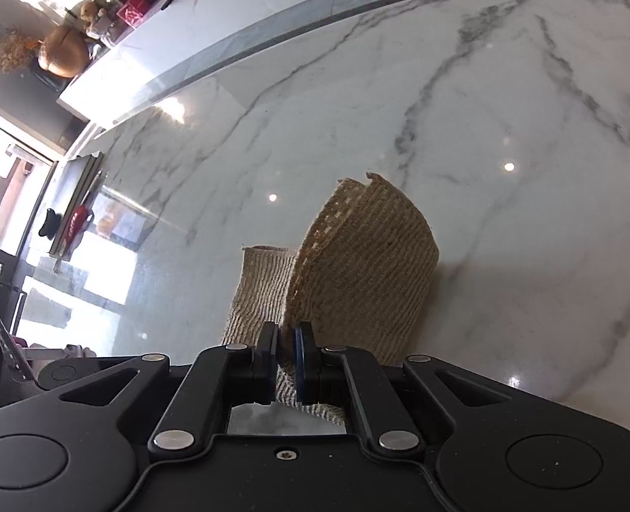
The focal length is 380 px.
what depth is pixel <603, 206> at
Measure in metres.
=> 0.195
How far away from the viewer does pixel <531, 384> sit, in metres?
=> 0.186
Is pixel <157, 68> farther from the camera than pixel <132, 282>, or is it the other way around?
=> pixel <157, 68>
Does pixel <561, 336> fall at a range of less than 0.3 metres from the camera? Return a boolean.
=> true
